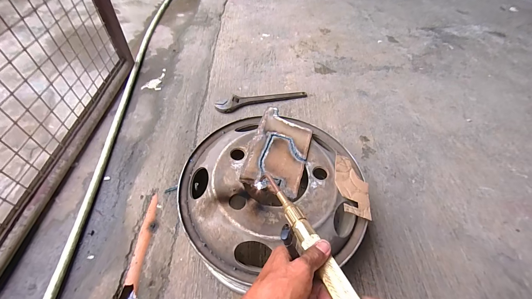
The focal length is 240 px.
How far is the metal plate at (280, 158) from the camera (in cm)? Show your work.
Edges: (277, 108), (255, 189)
True size parallel to the image plane ≈ 20.1 cm
Size in the image = √((277 - 255)² + (189 - 108)²) = 84 px
Distance = focal length × true size / size in the image = 240 × 20.1 / 84 = 57.4 cm
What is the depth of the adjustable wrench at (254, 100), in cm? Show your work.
Edges: (215, 109), (303, 91)
True size parallel to the image plane ≈ 36.6 cm
Size in the image = √((303 - 215)² + (109 - 91)²) = 90 px
Distance = focal length × true size / size in the image = 240 × 36.6 / 90 = 97.6 cm
